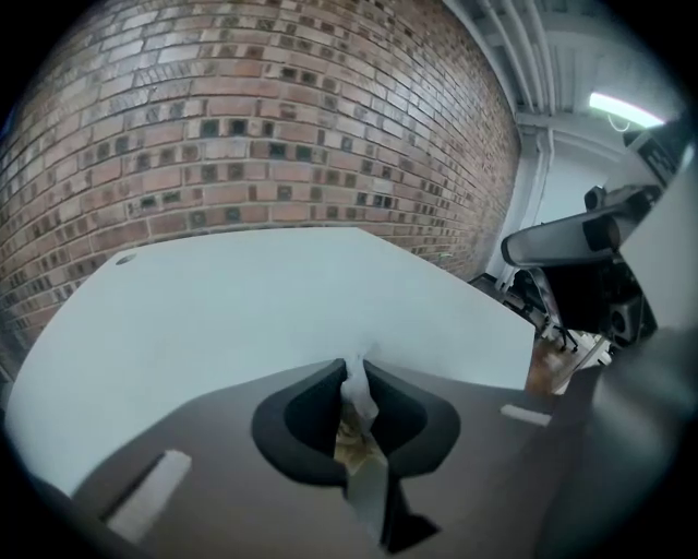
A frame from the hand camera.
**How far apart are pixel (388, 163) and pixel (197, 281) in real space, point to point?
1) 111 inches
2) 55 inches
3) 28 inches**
3) 28 inches

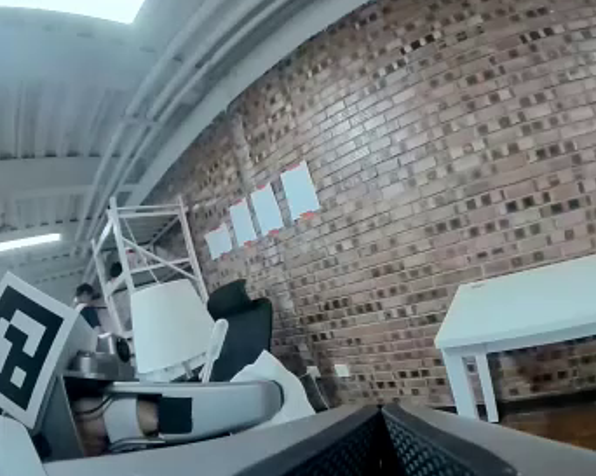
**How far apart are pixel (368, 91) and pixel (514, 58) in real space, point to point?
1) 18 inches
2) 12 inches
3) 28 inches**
3) 28 inches

